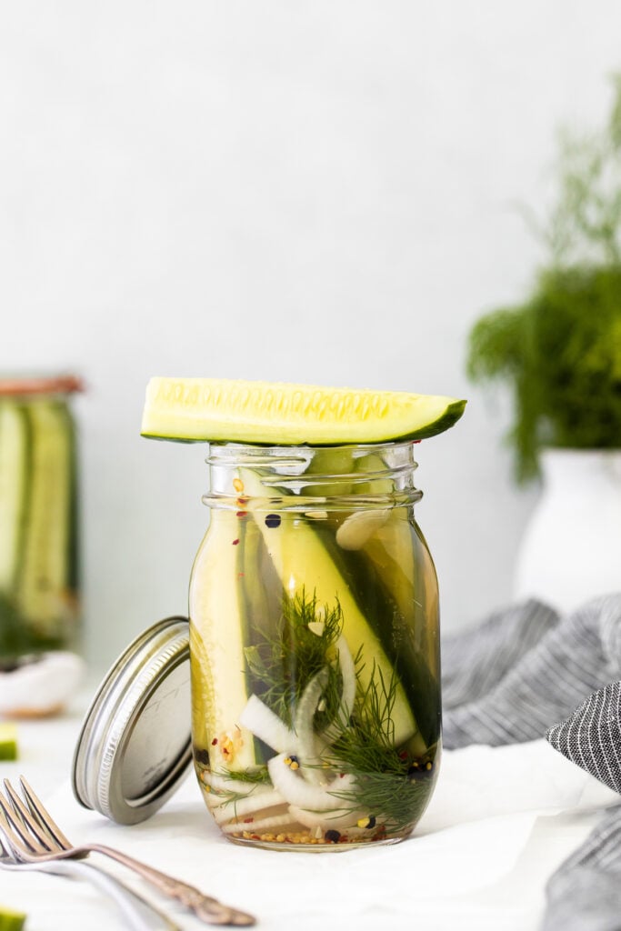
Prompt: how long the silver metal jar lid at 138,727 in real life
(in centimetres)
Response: roughly 7.0 cm

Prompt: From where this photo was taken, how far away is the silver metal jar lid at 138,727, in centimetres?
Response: roughly 55.8 cm

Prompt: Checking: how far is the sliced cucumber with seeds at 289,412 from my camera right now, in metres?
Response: roughly 0.511 m

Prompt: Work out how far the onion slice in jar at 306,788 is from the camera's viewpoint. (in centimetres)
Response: roughly 51.0 cm

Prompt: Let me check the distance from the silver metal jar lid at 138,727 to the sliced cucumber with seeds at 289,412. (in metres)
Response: roughly 0.125 m

